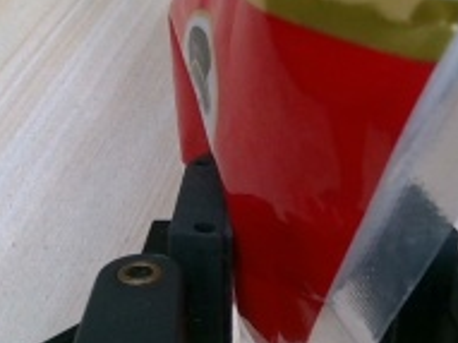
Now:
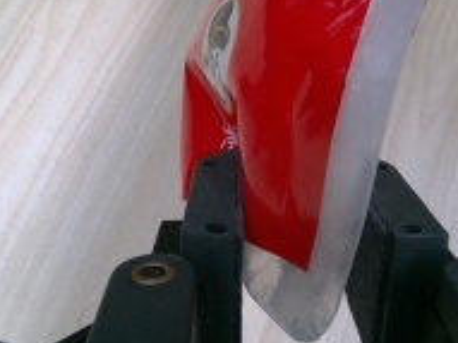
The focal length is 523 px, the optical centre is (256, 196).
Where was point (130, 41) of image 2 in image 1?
[54, 30]
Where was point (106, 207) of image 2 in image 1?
[1, 230]
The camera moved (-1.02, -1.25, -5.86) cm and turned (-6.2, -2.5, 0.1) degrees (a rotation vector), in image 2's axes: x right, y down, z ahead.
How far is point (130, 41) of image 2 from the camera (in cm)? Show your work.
In image 1: (54, 30)
Lens distortion: small
With the camera's turn undone = (54, 30) rotated by (6.2, 2.5, -0.1) degrees = (72, -31)
Parallax in y = -31 - 41 = -72 px
Pixels from centre = -31 - 196 = -227 px
Depth = (focal length × move down - pixels from centre × move ahead) / parallax = (523 × (-1.25) - (-227) × (-5.86)) / (-72) = (-653.75 - 1330.22) / (-72) = -1983.97 / (-72) = 27.6 cm
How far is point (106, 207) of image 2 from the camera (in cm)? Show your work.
In image 1: (1, 230)
Lens distortion: small
With the camera's turn undone = (1, 230) rotated by (6.2, 2.5, -0.1) degrees = (29, 174)
Parallax in x = 29 - 106 = -77 px
Pixels from centre = 29 - 256 = -227 px
Depth = (focal length × move right - pixels from centre × move ahead) / parallax = (523 × (-1.02) - (-227) × (-5.86)) / (-77) = (-533.46 - 1330.22) / (-77) = -1863.68 / (-77) = 24.2 cm
